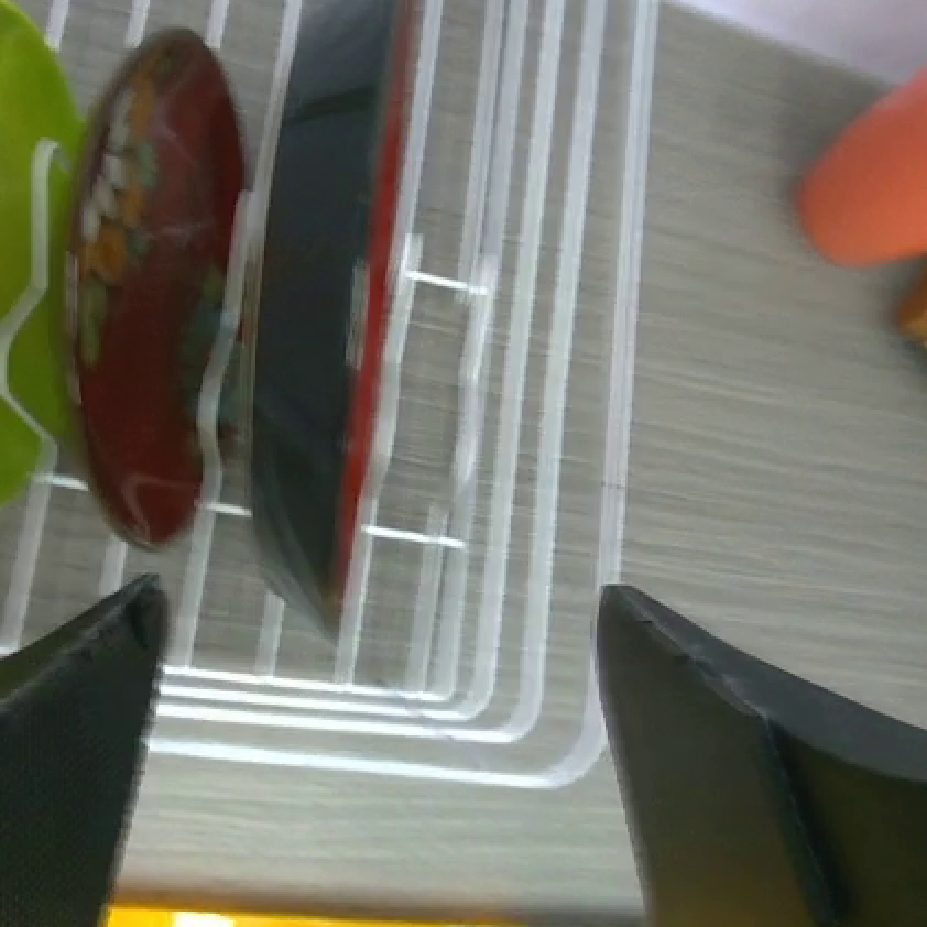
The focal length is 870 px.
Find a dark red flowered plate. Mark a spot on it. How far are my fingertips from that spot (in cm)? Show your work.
Where the fingertips would meet: at (387, 599), depth ≈ 14.9 cm
Dark red flowered plate: at (157, 190), depth ≈ 25.8 cm
Forward = object depth − fingertip depth = 25.8 − 14.9 = 10.9 cm
Right of the fingertips ≈ -7.2 cm
Down from the fingertips ≈ -10.9 cm
Straight-line distance = √(forward² + right² + down²) = √(10.9² + (-7.2)² + (-10.9)²) = 17.0 cm
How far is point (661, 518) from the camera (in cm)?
41.0
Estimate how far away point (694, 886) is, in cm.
10.1
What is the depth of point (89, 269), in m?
0.214
